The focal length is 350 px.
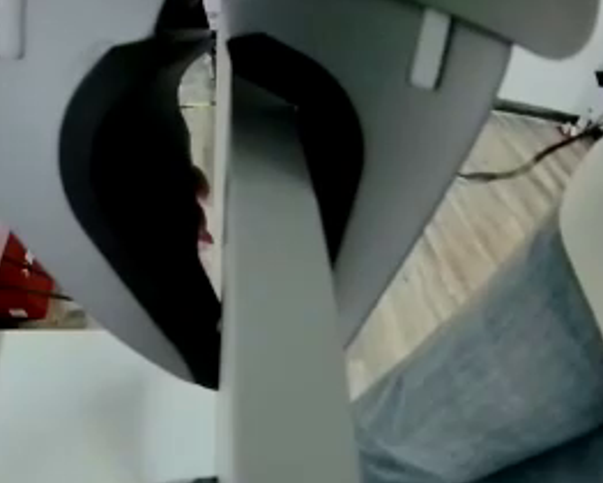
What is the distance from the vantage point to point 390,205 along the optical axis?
84 millimetres

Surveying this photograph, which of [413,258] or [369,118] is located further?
[413,258]

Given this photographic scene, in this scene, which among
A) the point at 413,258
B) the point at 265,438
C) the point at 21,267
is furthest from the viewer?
the point at 413,258

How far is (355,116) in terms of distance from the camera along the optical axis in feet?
0.239

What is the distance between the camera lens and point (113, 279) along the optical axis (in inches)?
3.28

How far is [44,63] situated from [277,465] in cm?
8.3

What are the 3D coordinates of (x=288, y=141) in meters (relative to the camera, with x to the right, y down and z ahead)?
(-0.003, -0.023, 0.080)

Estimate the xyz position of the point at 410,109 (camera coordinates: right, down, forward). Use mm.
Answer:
(23, -28, 72)

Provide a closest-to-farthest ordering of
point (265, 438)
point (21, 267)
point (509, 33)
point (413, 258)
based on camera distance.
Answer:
point (265, 438)
point (509, 33)
point (21, 267)
point (413, 258)

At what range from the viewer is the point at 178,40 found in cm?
6.8

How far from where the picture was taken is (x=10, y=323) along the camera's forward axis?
79.9 centimetres

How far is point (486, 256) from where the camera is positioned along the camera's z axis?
1257 mm

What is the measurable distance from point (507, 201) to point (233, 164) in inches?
67.86

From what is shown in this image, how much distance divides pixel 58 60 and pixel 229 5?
1.35 inches

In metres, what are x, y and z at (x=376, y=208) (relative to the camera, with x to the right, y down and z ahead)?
(0.018, -0.008, 0.084)

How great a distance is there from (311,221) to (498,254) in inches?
55.81

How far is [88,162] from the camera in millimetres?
71

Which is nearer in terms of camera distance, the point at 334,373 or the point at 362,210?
the point at 334,373

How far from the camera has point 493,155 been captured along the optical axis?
1.756m

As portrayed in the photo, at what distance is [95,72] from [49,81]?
0.010 metres

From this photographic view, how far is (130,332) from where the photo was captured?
0.093 metres

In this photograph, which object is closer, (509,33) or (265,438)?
(265,438)
